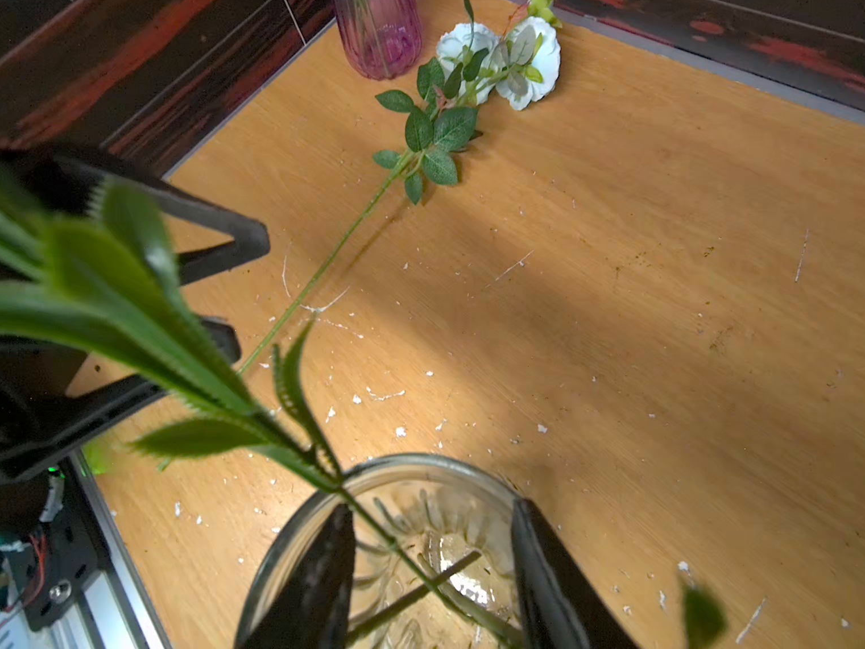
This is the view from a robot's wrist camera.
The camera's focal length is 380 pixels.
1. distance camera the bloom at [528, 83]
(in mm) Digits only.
416
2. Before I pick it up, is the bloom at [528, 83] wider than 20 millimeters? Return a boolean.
true
